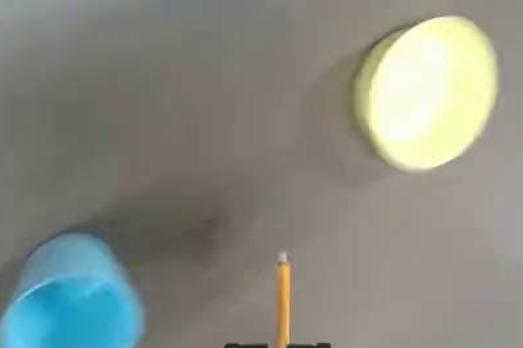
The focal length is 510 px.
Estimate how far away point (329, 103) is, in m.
0.41
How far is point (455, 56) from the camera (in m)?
0.43
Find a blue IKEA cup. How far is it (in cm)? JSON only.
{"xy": [73, 321], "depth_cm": 35.8}
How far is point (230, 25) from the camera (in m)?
0.36
